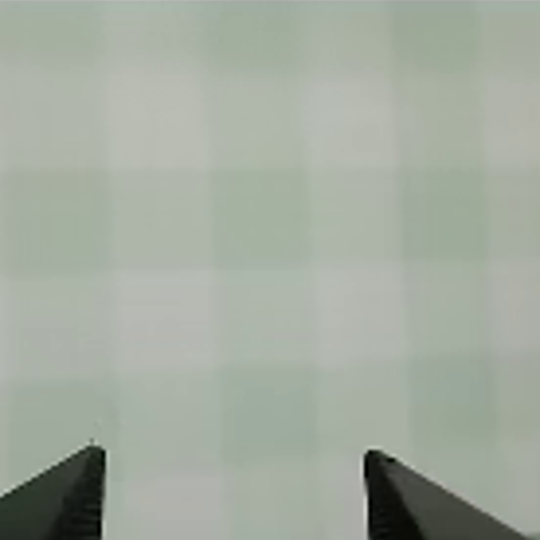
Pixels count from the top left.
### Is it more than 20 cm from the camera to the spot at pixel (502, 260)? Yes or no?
yes

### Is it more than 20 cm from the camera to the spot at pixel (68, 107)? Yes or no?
yes

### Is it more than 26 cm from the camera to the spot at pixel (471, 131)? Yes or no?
yes

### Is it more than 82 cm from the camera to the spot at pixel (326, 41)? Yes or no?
no

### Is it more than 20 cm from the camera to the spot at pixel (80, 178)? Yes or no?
yes

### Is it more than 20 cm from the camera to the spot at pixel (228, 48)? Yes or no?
yes

